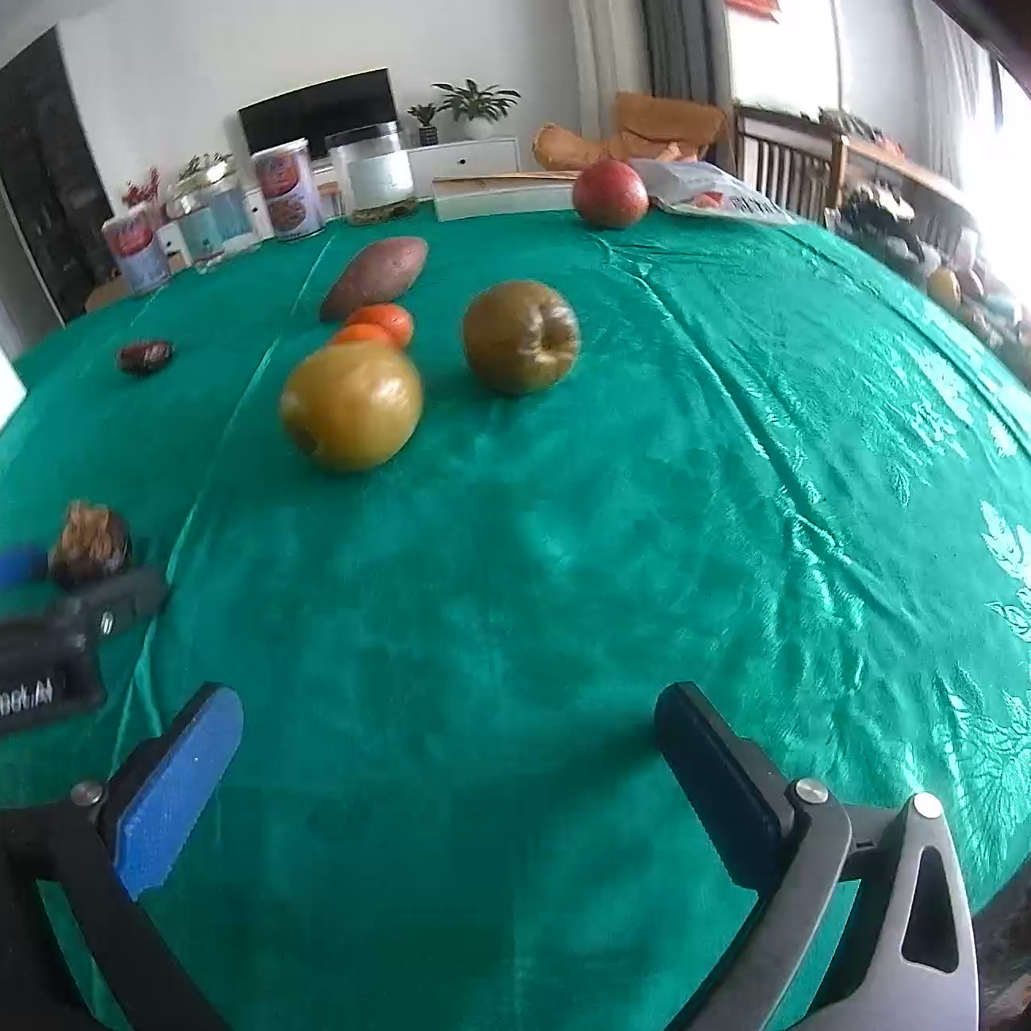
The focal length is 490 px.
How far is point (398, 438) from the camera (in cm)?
16.9
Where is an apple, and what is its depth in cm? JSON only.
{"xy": [607, 195], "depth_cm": 31.1}
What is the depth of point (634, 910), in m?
0.082
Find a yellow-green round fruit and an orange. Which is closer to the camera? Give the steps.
Yellow-green round fruit: pixel (352, 402), depth ≈ 15.4 cm
Orange: pixel (392, 316), depth ≈ 21.5 cm
Compare the depths: 15.4 < 21.5
Answer: yellow-green round fruit
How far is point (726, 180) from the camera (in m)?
0.335
